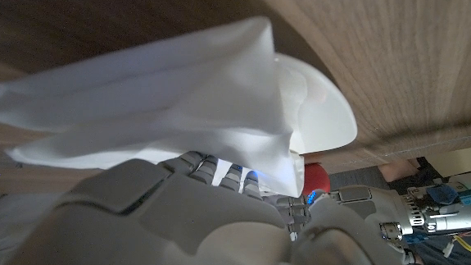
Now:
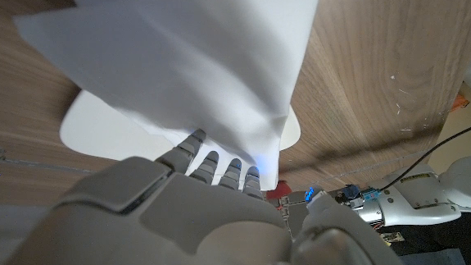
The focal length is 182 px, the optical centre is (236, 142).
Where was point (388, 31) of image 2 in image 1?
out of view
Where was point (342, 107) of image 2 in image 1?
[440, 88]
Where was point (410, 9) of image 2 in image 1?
out of view
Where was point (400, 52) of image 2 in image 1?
out of view
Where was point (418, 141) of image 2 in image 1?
out of view
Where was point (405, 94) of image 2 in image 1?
out of view
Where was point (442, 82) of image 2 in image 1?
out of view
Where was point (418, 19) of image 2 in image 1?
out of view
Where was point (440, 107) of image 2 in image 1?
out of view
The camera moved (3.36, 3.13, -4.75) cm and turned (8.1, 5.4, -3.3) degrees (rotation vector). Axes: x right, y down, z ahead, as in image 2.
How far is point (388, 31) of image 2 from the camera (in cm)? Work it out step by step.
Same point in image 1: out of view, so can't triangulate
Estimated depth: about 15.0 cm
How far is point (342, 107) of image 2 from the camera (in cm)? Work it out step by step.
Same point in image 1: (440, 88)
Lens distortion: small
Corrected for the turn = (440, 88) rotated by (-8.1, -5.4, 3.3) degrees = (402, 129)
Shift in x = 402 - 342 = 60 px
Pixels from centre = 402 - 236 = 166 px
Depth = (focal length * move right - pixels from centre * move ahead) / shift = (182 * 3.36 - 166 * (-4.75)) / 60 = (611.52 - (-788.5)) / 60 = 1400.02 / 60 = 23.3 cm
